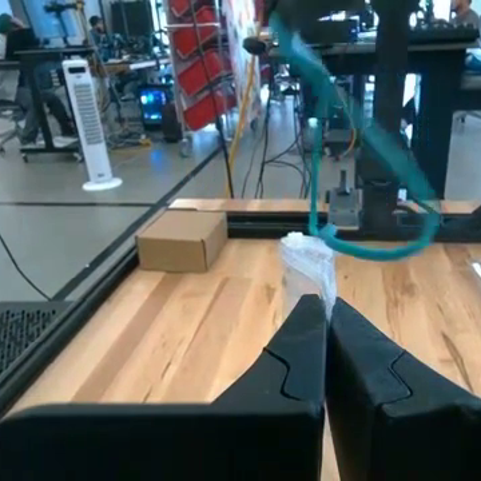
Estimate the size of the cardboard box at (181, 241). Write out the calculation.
Real size ≈ 12.9 cm
Edge pixels: (136, 241), (225, 241)
Size in pixels = 225 − 136 = 89 px
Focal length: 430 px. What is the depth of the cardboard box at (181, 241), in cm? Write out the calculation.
Distance = focal length × real size / size in pixels = 430 × 12.9 / 89 = 62.3 cm
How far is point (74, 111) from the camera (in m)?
3.068
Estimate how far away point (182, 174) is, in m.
3.531
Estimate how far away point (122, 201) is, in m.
3.039
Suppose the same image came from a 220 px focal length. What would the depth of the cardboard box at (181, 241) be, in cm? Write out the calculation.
Distance = focal length × real size / size in pixels = 220 × 12.9 / 89 = 31.9 cm
